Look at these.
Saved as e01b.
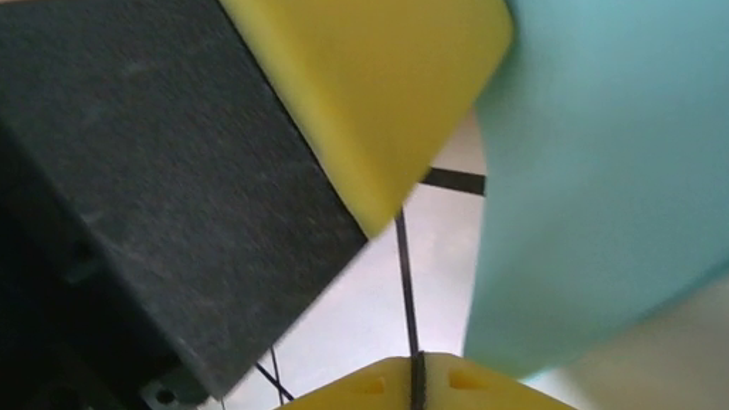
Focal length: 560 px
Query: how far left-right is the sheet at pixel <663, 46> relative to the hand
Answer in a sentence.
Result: My estimate is 3.0 centimeters to the right.
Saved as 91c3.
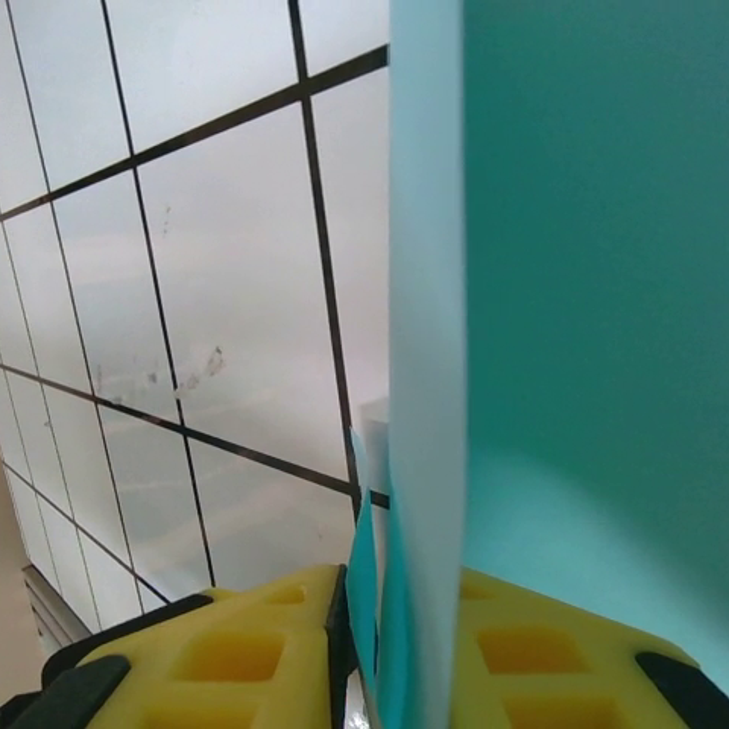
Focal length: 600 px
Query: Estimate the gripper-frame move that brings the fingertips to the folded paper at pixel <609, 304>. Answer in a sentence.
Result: Go 3.6 centimeters to the right, 4.0 centimeters up and 2.1 centimeters forward.
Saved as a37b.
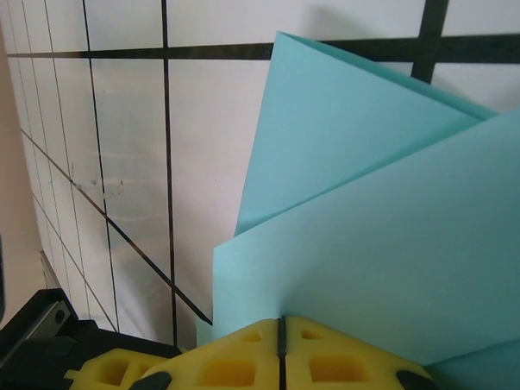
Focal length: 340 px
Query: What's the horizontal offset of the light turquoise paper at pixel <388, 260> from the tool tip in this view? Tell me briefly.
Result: 1.9 centimeters to the right, roughly.
